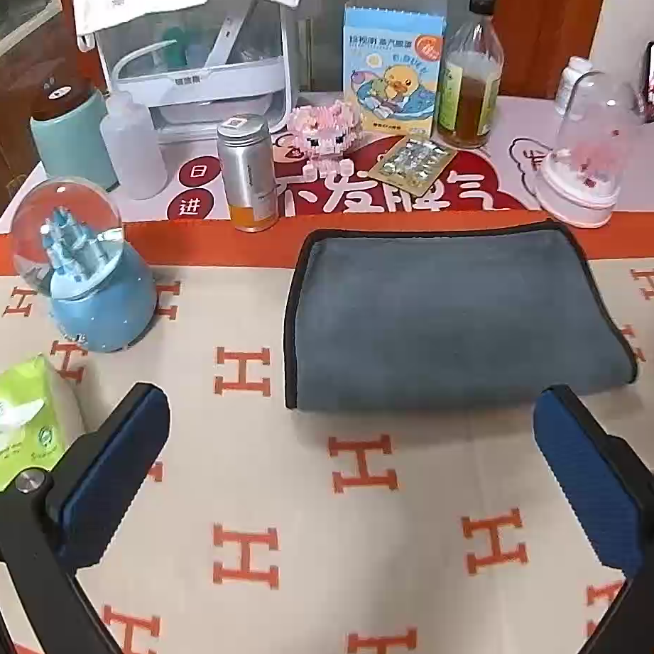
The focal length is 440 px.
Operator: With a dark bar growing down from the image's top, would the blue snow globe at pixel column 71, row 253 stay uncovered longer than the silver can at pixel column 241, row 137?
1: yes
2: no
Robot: 1
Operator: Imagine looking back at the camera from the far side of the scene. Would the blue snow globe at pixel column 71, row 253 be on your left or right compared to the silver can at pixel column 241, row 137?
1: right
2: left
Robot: 1
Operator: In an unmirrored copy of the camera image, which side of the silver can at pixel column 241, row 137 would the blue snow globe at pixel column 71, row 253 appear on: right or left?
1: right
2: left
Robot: 2
